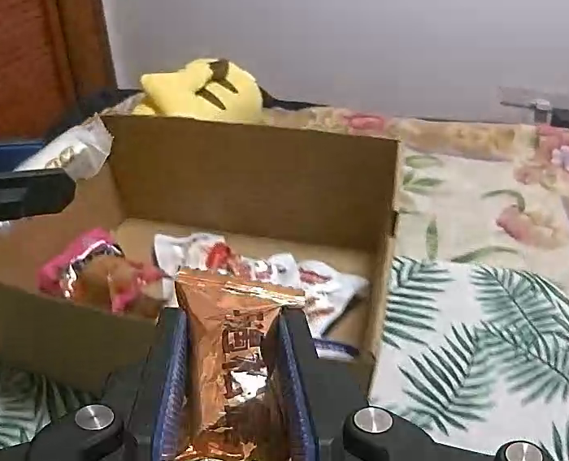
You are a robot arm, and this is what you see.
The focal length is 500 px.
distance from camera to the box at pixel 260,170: 46.6 centimetres.
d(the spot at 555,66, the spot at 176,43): 169.5 centimetres.
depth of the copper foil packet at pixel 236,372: 11.1 centimetres.
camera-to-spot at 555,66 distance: 178.1 centimetres.
